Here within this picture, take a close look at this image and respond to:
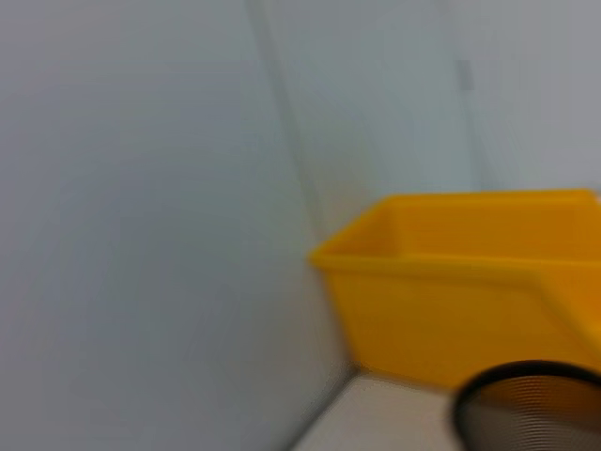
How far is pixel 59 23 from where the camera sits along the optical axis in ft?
1.04

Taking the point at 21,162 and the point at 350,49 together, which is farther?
the point at 350,49

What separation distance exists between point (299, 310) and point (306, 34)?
24.1cm

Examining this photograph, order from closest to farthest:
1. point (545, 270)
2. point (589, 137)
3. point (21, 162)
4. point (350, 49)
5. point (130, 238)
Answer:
1. point (21, 162)
2. point (130, 238)
3. point (545, 270)
4. point (350, 49)
5. point (589, 137)

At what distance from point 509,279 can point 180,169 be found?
0.22 meters

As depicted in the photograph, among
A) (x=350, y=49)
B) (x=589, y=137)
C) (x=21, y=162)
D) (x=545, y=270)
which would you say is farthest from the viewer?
(x=589, y=137)

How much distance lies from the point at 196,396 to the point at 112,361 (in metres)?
0.07

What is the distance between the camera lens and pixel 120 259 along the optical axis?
342 millimetres

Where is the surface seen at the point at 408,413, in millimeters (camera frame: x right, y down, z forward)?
(89, 144, 445)

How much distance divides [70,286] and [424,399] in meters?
0.28

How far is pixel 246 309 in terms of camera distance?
1.405ft

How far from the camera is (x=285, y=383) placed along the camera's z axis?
46.1cm

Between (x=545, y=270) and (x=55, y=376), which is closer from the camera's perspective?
(x=55, y=376)

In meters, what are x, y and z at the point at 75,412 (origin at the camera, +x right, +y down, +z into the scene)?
(-0.120, 0.101, 0.318)

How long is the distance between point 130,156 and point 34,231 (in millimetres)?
76

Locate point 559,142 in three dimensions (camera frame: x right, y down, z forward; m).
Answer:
(0.343, -0.111, 0.747)

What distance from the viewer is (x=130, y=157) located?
350 mm

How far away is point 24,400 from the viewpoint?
29.5 cm

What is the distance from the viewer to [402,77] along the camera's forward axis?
0.66m

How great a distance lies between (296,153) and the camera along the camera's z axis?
485 mm

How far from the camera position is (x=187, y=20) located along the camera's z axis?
0.39 metres

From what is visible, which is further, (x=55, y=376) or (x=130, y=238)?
(x=130, y=238)

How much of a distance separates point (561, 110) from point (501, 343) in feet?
1.48
